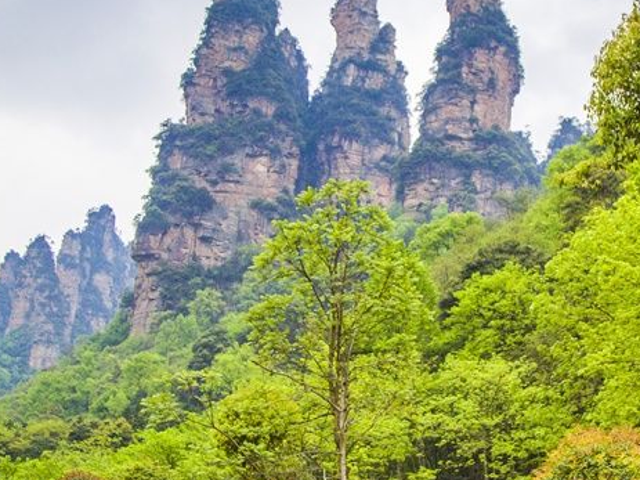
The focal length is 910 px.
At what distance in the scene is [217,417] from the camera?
23.1m

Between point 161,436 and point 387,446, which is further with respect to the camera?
point 161,436

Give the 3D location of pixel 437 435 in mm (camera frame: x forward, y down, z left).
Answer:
(33662, 7322, -4426)

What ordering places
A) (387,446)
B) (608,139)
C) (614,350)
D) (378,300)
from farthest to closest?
(387,446) > (614,350) > (378,300) > (608,139)

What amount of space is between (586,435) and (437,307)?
31.5 meters

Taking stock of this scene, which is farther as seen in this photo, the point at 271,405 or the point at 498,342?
the point at 498,342

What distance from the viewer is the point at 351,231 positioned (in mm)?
17727

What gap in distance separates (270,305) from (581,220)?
24.1m

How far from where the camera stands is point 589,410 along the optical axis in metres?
24.3

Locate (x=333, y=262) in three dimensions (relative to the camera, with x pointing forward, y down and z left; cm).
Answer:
(1795, 44, -29)

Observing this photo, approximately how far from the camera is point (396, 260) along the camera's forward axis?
57.3 ft

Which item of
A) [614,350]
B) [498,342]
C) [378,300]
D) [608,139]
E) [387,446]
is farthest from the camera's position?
[498,342]

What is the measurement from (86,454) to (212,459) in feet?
82.0

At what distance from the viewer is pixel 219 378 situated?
18545 millimetres

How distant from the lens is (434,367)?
42.4 m

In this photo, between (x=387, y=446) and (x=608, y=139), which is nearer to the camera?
(x=608, y=139)

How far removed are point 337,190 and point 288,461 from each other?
7.05 meters

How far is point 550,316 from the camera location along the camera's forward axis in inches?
966

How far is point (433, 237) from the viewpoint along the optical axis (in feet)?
240

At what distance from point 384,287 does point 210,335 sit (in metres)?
60.3

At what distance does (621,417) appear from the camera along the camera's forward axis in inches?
833

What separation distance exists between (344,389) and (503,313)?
22858 mm

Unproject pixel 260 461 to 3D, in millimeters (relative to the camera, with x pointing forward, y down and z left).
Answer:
(20776, 5041, 1327)
